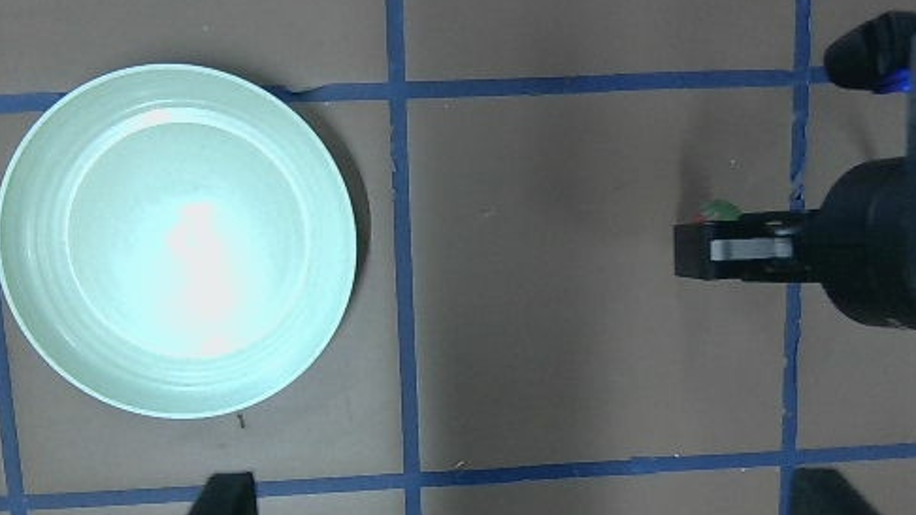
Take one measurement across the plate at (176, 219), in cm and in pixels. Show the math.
Real size: about 19.6 cm
Edge pixels: (175, 65), (175, 417)
Size in pixels = 417 - 65 = 352 px
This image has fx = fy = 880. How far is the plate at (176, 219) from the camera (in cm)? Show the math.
Depth = focal length * real size / size in pixels = 880 * 19.6 / 352 = 49.0 cm
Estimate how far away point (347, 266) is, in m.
0.500
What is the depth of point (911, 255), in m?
0.295
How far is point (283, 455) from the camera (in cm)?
53.6
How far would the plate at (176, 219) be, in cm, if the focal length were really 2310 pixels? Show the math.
Depth = focal length * real size / size in pixels = 2310 * 19.6 / 352 = 128.6 cm
